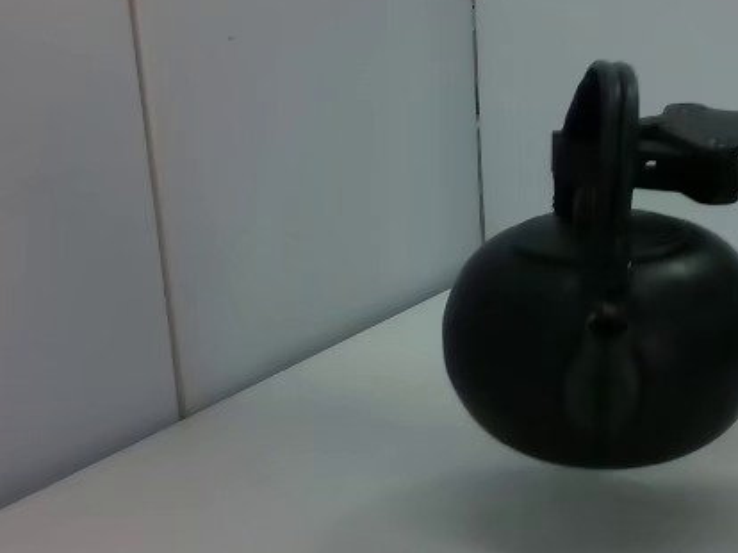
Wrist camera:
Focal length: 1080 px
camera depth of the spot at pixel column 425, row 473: 52.2 cm
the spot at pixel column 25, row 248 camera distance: 52.9 cm
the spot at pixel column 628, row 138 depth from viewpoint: 35.7 cm
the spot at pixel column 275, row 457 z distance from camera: 55.9 cm
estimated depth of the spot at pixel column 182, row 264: 62.3 cm
